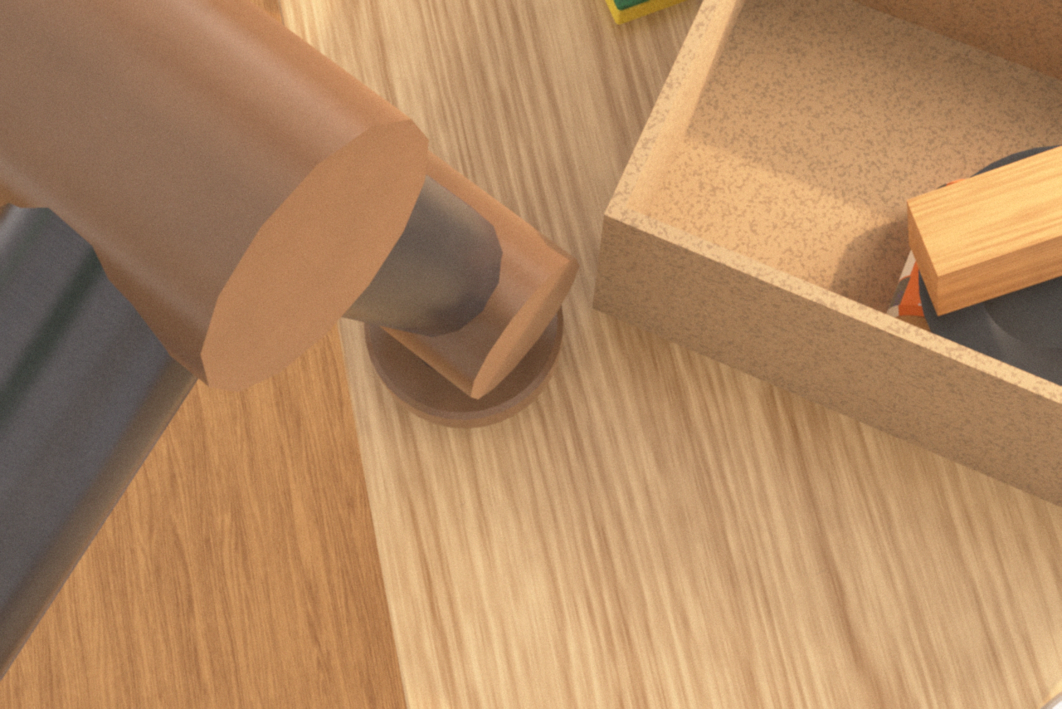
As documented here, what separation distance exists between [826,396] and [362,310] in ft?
1.25

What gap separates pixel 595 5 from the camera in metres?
0.87

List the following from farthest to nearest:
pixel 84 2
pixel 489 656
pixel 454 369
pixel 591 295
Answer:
1. pixel 591 295
2. pixel 489 656
3. pixel 454 369
4. pixel 84 2

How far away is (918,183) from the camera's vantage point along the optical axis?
830 millimetres

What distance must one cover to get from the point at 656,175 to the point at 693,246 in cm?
12.9

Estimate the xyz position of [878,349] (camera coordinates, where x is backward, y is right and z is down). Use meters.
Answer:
(-0.658, 0.192, -0.003)

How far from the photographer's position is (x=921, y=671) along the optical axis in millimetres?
747

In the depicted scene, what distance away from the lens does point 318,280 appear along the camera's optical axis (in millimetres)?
363

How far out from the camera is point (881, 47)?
2.815 feet

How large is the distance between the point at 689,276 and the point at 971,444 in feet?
0.70

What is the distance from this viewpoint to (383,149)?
0.34 meters

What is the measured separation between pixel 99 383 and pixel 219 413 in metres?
1.20

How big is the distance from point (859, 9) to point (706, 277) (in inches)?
12.55

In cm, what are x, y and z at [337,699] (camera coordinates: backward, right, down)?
(-141.0, -22.9, 40.8)

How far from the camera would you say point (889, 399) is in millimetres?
725

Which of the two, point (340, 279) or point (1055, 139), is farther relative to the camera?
point (1055, 139)

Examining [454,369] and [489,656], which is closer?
[454,369]

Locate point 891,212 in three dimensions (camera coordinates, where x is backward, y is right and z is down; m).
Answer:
(-0.825, 0.249, -0.098)

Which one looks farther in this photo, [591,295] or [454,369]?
[591,295]

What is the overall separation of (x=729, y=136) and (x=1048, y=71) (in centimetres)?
23.2

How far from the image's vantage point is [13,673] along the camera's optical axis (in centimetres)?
142.2

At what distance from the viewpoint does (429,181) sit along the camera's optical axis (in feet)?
1.70

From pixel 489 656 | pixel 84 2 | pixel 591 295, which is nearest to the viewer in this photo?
pixel 84 2
